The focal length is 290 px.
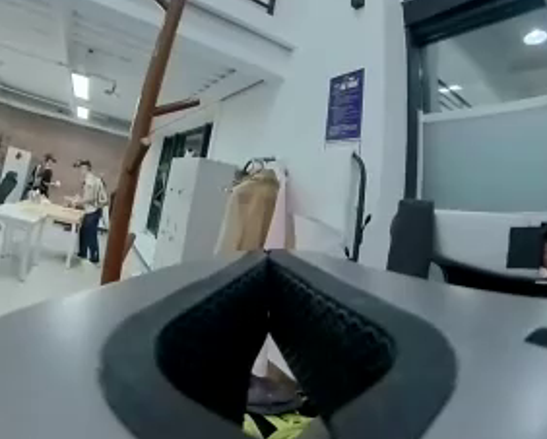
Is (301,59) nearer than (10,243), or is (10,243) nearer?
(301,59)

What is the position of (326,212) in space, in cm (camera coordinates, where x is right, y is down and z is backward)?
(22.3, -2.4, -125.5)

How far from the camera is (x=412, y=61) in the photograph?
164.5 centimetres

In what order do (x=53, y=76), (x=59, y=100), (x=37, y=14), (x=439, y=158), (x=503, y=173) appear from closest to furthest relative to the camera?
1. (x=503, y=173)
2. (x=439, y=158)
3. (x=37, y=14)
4. (x=53, y=76)
5. (x=59, y=100)

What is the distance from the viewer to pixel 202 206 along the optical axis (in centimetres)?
261.3

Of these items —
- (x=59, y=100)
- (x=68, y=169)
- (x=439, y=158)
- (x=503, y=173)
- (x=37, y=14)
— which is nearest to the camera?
(x=503, y=173)

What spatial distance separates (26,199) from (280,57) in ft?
15.16

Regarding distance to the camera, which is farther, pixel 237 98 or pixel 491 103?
pixel 237 98

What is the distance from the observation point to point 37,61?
9.400 feet

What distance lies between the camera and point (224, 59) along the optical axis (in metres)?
2.11

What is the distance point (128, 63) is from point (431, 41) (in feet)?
10.74

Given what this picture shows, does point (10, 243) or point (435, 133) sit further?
point (10, 243)

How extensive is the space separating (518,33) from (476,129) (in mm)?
628

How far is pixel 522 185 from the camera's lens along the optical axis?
1.27 meters

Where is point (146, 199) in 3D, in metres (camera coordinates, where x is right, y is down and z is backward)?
(-2.758, -0.334, -6.203)

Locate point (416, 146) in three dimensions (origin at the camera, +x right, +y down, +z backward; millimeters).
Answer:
(888, -403, -1687)

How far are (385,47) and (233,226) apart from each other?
1.39 m

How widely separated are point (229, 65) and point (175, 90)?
193.5 cm

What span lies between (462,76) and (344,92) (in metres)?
0.78

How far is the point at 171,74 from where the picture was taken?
3229 millimetres

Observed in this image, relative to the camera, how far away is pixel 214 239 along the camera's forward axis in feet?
8.90

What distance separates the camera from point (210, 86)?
134.79 inches

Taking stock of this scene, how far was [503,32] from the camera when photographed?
4.065ft
